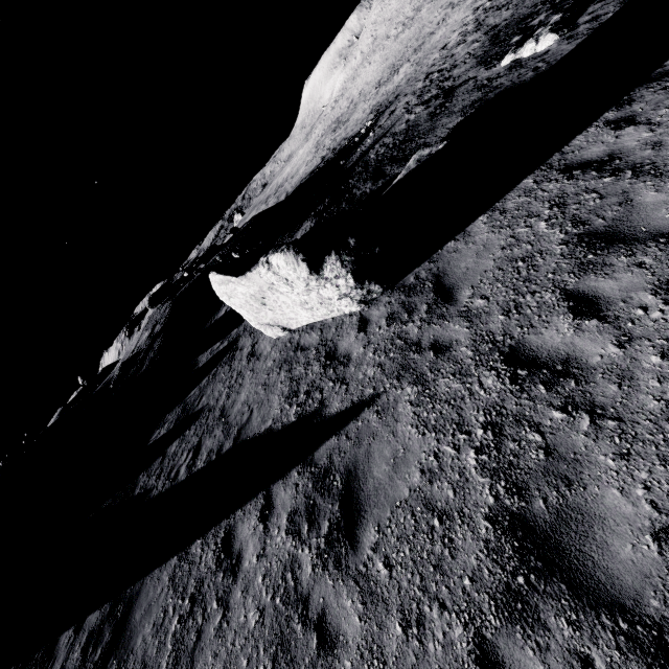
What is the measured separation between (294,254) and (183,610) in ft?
22.6

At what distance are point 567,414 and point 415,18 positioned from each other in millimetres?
61970

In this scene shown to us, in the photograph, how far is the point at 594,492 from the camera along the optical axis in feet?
10.2

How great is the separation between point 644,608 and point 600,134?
717 centimetres

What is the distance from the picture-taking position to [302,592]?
176 inches

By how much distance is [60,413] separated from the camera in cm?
5872

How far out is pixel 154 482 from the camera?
9688 millimetres

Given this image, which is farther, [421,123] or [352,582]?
[421,123]

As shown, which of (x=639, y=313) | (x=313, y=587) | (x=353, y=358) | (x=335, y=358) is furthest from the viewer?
(x=335, y=358)

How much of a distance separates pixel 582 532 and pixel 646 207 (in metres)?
4.29

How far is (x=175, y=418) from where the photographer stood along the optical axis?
1187 centimetres

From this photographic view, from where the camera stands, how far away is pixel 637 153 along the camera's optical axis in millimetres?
5207

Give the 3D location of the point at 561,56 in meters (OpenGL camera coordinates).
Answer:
(6.29, 7.67, -9.25)

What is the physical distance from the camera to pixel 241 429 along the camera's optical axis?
8.31 metres

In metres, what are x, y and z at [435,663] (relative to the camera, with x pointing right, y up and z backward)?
(0.94, -3.06, -3.12)

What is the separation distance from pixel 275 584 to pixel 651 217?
7.19m

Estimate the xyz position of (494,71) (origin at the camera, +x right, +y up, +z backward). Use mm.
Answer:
(6049, 9910, -12609)

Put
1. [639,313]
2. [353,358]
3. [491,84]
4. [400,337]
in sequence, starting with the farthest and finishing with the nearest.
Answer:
[491,84] → [353,358] → [400,337] → [639,313]

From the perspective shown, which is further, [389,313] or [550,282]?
[389,313]

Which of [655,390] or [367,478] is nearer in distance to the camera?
[655,390]

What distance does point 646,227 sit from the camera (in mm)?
4336

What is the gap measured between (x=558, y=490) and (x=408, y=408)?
2.21m

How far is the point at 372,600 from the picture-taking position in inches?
150
